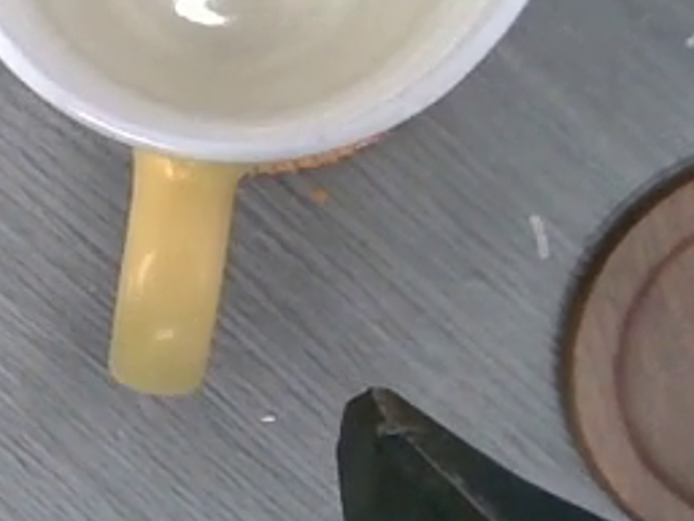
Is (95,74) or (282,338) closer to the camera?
(95,74)

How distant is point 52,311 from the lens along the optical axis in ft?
0.833

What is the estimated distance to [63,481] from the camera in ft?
0.848

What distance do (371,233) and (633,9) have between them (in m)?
0.071

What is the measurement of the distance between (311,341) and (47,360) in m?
0.059

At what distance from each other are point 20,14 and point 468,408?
0.153 m

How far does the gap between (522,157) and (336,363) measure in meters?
0.059

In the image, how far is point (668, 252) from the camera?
259 millimetres

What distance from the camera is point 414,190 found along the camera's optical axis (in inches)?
10.17

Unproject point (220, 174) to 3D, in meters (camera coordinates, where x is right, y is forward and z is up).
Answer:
(-0.017, 0.158, 0.012)

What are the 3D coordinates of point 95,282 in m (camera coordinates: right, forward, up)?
(-0.056, 0.254, -0.005)

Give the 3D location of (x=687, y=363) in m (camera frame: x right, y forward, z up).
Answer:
(0.069, 0.263, -0.022)

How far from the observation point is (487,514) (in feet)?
0.334

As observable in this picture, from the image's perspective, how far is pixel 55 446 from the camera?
0.258 meters

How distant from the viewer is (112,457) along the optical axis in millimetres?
259

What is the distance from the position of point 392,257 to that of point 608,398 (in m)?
0.054

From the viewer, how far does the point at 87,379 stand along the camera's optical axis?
0.256m

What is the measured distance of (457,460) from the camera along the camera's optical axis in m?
0.118

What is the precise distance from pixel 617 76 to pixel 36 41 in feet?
0.490
